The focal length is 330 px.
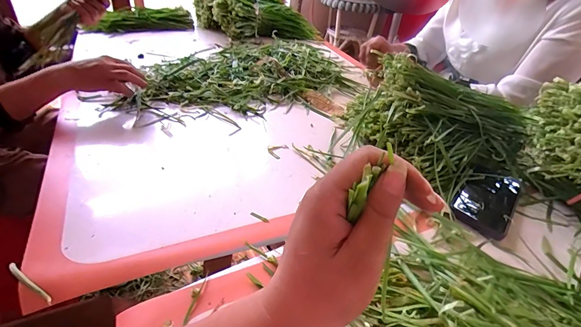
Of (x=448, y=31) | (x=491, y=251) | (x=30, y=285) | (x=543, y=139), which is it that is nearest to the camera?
(x=30, y=285)

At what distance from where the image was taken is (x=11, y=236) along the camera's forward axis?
2.787 ft

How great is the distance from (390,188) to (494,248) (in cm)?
33.9

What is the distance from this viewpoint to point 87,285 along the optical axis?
356 mm

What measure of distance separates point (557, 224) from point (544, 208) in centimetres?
3.6

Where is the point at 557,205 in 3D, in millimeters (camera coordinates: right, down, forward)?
(432, 68, 529)

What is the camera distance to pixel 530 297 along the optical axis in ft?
1.207

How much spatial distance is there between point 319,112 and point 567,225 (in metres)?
0.470

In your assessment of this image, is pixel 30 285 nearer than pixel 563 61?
Yes

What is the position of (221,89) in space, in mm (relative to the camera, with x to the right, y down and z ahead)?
(-157, -169, 748)

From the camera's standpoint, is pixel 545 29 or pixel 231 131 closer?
pixel 231 131

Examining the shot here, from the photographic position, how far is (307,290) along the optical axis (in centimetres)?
18.4

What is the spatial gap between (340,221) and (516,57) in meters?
0.830

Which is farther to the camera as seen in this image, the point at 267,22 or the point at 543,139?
the point at 267,22

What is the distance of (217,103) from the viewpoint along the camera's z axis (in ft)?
2.367

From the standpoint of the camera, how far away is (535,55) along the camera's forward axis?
749 millimetres

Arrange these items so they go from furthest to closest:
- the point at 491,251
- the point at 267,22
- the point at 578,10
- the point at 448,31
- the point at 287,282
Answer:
the point at 267,22, the point at 448,31, the point at 578,10, the point at 491,251, the point at 287,282

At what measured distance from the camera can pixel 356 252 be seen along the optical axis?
185mm

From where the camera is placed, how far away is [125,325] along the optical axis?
33.7 centimetres

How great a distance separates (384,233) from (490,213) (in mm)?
533

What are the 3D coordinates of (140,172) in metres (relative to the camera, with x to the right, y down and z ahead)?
(-0.246, 0.014, 0.538)

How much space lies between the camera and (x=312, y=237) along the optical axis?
0.623 feet

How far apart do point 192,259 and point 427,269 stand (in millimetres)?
287
